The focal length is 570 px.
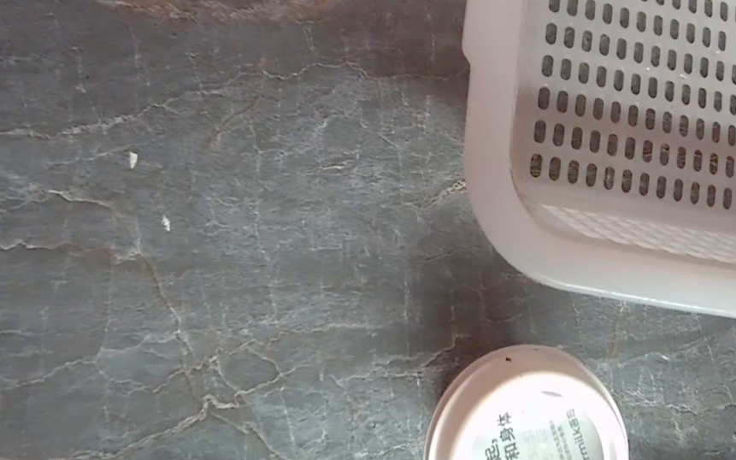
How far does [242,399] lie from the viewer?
269 mm

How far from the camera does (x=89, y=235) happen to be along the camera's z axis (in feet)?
0.893

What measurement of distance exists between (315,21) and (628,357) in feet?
0.702

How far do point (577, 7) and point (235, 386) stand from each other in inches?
9.01

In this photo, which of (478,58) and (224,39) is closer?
(478,58)

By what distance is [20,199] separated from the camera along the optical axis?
0.895ft

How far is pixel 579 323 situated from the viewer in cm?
27.0

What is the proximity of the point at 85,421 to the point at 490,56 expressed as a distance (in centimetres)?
21.2

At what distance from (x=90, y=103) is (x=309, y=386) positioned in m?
0.146

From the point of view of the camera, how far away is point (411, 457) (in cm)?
26.7

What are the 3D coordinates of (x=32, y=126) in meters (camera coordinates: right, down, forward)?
(-0.134, -0.042, 0.274)

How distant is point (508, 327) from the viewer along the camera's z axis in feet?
0.885

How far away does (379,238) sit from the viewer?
272 mm

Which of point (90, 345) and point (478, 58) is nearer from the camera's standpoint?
point (478, 58)

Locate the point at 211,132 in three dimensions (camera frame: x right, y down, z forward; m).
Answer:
(-0.065, -0.041, 0.274)

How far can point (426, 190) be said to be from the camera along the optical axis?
0.273m

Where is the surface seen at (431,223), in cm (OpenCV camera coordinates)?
(3.1, -0.3, 27.2)

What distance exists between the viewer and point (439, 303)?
0.270 metres

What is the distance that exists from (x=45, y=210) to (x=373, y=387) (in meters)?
0.151

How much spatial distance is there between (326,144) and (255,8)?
0.219ft
